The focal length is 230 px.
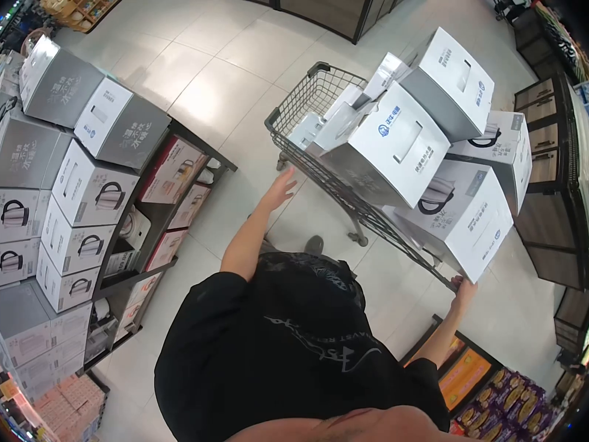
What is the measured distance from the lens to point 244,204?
1.454 meters

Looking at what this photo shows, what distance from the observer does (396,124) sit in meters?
0.364

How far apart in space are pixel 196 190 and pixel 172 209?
0.655 feet

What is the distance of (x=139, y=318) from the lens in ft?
4.663

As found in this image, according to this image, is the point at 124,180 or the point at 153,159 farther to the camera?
the point at 153,159

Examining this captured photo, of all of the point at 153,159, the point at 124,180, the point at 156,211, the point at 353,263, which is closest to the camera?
the point at 124,180

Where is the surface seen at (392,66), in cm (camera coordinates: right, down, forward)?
(27.8, -42.9, 47.9)

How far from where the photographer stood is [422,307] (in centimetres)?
154.4

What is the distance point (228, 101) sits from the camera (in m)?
1.456

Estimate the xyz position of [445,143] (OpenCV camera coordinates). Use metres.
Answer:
(0.327, -0.165, 0.388)

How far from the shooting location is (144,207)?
958 mm

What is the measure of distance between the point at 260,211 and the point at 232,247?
0.491 ft

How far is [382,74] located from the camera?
0.479 metres

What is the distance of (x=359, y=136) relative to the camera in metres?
0.360

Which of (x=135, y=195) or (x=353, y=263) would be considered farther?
(x=353, y=263)

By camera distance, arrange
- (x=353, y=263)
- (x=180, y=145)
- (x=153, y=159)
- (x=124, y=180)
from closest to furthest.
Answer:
(x=124, y=180)
(x=153, y=159)
(x=180, y=145)
(x=353, y=263)

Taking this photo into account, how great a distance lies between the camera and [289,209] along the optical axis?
57.76 inches

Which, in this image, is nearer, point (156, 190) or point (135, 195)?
point (135, 195)

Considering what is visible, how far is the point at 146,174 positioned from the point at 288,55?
139.4cm

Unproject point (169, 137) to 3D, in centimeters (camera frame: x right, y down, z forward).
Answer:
(-41.0, -27.7, 62.9)

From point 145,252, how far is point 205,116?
1.070 meters

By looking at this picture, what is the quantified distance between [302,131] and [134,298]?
1.380m

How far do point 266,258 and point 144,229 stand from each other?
79.3 centimetres
